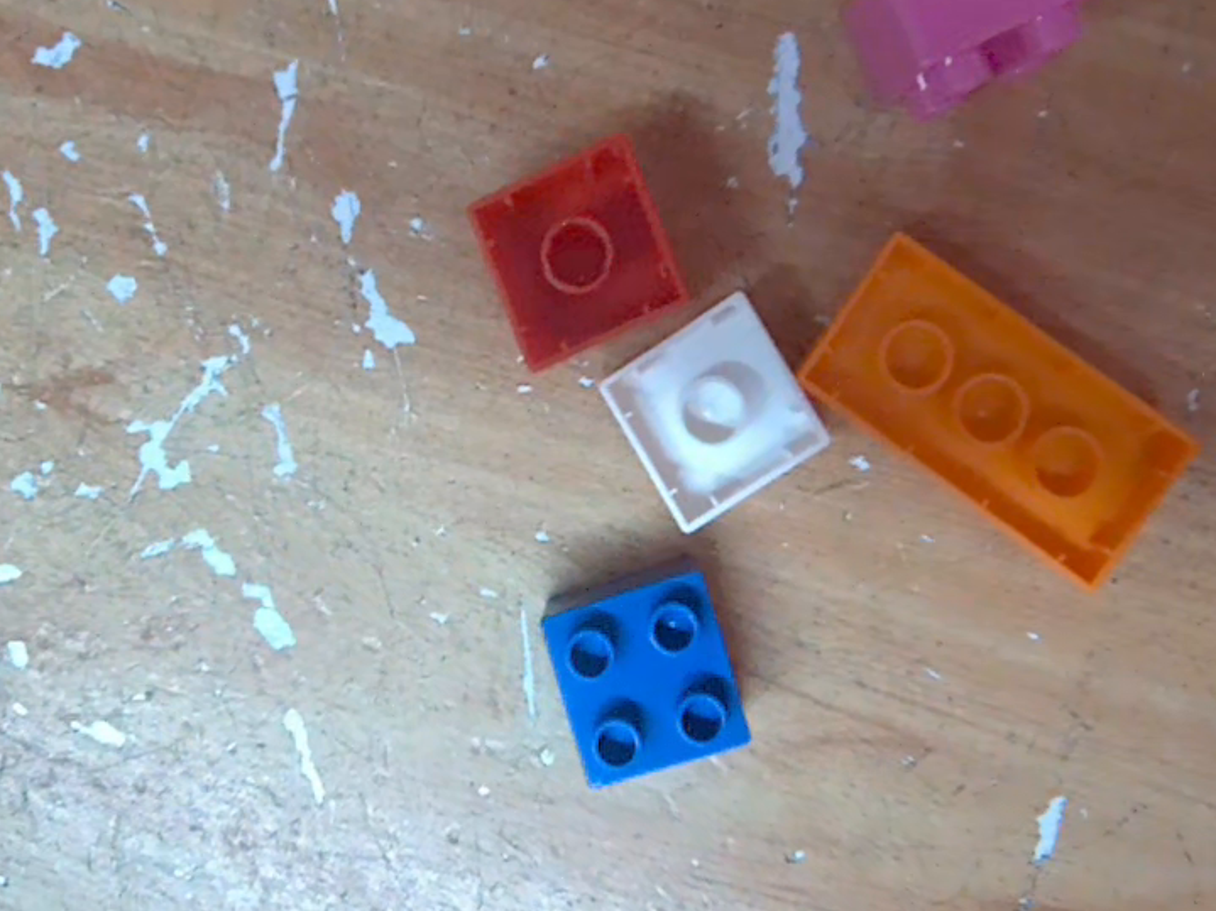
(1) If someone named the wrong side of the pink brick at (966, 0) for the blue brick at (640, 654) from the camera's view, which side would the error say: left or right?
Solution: right
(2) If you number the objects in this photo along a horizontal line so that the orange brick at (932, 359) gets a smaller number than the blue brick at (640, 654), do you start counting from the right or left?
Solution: right
